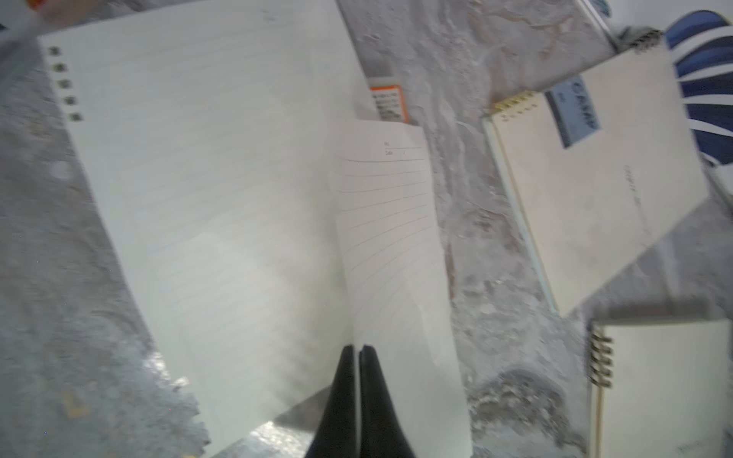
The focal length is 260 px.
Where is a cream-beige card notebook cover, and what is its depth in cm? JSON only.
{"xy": [591, 144], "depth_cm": 26.6}
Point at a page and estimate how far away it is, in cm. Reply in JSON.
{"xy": [189, 104], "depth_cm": 16.3}
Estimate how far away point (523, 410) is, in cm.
23.1
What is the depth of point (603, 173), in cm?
26.9
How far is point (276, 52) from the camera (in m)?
0.178
